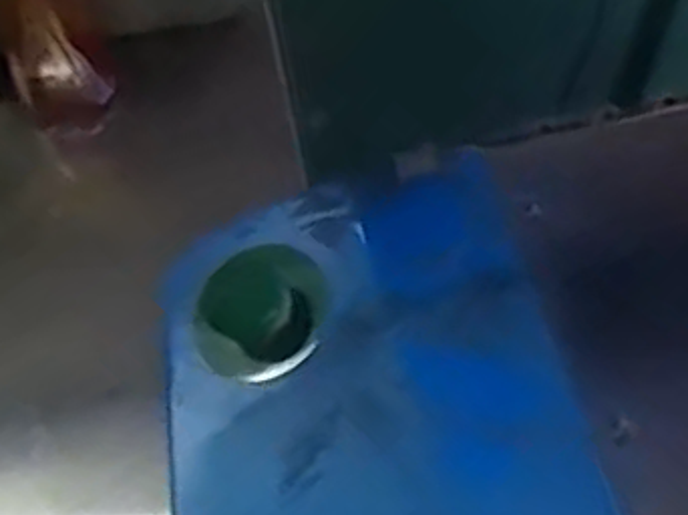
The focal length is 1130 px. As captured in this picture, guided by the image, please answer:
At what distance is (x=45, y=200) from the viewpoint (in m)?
0.876

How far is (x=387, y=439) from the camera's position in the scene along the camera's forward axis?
43.0cm

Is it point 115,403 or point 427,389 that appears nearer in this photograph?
point 427,389

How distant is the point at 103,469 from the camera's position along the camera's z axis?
141.6 centimetres

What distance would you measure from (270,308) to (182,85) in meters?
0.416

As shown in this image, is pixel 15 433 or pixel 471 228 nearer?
pixel 471 228

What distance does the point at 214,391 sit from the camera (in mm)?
458

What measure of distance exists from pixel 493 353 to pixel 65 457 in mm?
1030

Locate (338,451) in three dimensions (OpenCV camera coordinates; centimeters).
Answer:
(-0.2, 7.4, 43.3)

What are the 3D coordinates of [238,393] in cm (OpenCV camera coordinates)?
(-4.2, 5.4, 45.4)

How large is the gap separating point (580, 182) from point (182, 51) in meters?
0.441

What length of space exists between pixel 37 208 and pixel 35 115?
4.02 inches

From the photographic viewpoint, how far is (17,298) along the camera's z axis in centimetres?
104.6

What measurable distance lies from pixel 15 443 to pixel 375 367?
98.1 cm

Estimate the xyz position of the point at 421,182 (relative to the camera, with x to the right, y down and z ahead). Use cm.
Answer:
(3.3, -3.2, 47.5)

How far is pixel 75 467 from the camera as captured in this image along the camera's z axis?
4.587 ft

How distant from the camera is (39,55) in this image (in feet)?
2.544

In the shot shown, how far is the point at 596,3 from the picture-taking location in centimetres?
103.2

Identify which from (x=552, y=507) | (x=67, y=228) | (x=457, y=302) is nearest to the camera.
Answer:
(x=552, y=507)

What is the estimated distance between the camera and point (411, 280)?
1.496ft

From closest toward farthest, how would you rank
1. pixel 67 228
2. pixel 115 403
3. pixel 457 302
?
pixel 457 302, pixel 67 228, pixel 115 403

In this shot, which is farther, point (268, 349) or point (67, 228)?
point (67, 228)

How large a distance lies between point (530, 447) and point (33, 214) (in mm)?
571
